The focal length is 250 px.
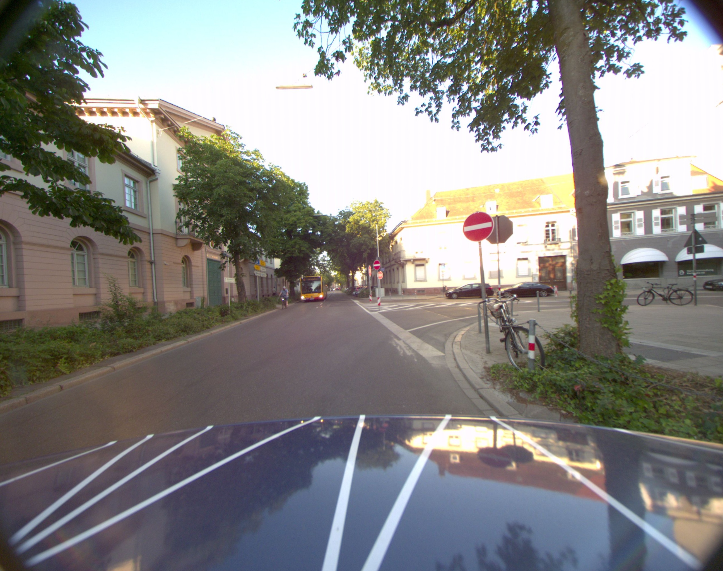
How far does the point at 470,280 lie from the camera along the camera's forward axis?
2852cm

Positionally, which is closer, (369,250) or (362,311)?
(362,311)

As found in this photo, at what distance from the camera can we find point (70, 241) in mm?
11365

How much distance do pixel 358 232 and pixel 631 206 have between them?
2859 centimetres

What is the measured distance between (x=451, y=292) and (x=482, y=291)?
2763 mm

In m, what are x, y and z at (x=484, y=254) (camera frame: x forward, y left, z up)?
(28.00, -13.45, 3.78)

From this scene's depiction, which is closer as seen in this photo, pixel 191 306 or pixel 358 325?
pixel 358 325

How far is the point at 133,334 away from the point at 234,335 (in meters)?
2.96

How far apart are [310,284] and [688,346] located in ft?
89.5

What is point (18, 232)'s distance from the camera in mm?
9530

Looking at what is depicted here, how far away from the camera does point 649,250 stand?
917 inches

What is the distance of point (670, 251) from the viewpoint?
23533 millimetres

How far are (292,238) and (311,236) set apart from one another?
13.3ft

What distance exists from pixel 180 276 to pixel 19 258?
8659 millimetres

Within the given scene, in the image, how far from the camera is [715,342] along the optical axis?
4.87 metres

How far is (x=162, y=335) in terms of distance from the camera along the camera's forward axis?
8232 millimetres

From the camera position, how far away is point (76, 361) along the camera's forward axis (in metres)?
5.38

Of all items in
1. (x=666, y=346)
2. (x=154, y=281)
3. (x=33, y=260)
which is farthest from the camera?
(x=154, y=281)

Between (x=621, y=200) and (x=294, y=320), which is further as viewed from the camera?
(x=621, y=200)

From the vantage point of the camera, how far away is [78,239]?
11991 mm

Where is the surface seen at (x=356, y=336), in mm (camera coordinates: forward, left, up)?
(8073, 222, -1536)

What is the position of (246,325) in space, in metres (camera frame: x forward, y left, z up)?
(12.69, 5.79, -1.86)

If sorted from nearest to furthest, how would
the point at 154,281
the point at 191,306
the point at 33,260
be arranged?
the point at 33,260 < the point at 154,281 < the point at 191,306
